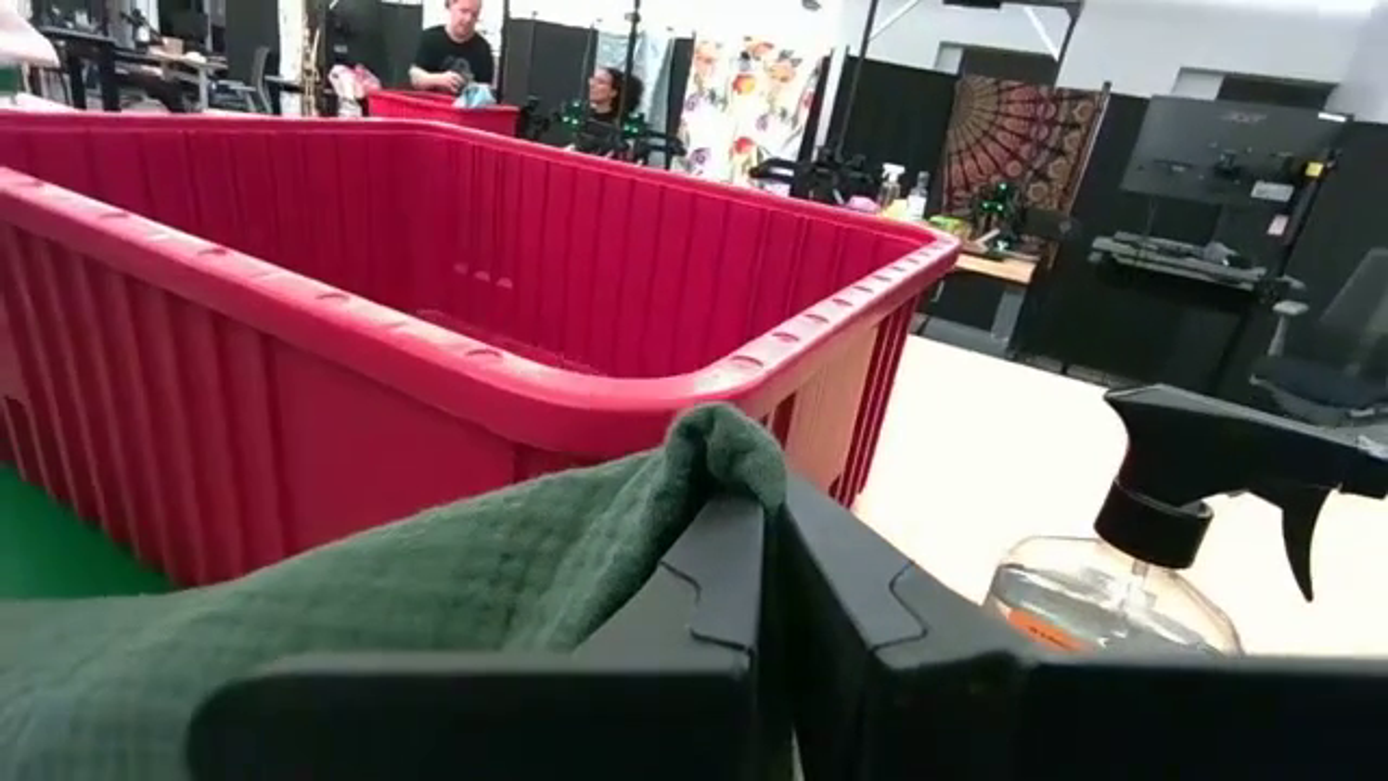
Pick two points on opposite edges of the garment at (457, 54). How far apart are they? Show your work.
Real size ≈ 35.1 cm
Opposite edges: (418, 46), (492, 61)
Size in the image = √((492 − 418)² + (61 − 46)²) = 76 px
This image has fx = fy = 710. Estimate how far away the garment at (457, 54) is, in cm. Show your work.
Distance = focal length × real size / size in the image = 710 × 35.1 / 76 = 327.9 cm
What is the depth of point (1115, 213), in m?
2.789
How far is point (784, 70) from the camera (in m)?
3.487
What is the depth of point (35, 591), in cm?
36.2
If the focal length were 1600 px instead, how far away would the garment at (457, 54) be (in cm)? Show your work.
Distance = focal length × real size / size in the image = 1600 × 35.1 / 76 = 738.9 cm
